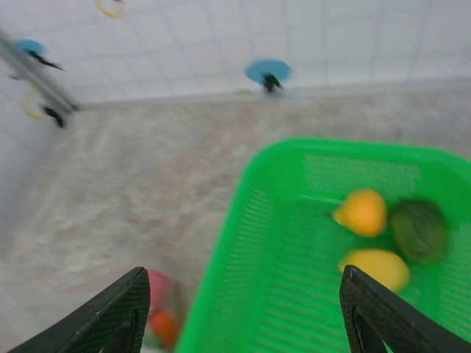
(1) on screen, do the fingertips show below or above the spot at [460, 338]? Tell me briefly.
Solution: In the picture, the fingertips are above the spot at [460, 338].
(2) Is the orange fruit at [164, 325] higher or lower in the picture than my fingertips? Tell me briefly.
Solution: In the picture, the orange fruit at [164, 325] appears lower than the fingertips.
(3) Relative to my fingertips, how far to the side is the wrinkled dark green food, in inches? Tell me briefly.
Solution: Probably 7.6 inches right.
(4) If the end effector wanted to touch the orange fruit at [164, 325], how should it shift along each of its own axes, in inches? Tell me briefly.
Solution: You'd move 4.0 inches left, 10.5 inches down and 7.1 inches forward.
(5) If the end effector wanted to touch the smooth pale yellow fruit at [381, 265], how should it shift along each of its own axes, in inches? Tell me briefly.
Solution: Go 5.9 inches right, 5.8 inches down and 6.6 inches forward.
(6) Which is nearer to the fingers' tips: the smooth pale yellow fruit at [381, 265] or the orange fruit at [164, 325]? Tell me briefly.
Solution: That's the smooth pale yellow fruit.
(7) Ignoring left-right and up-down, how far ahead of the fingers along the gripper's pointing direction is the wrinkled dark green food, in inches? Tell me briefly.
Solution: Close to 7.6 inches.
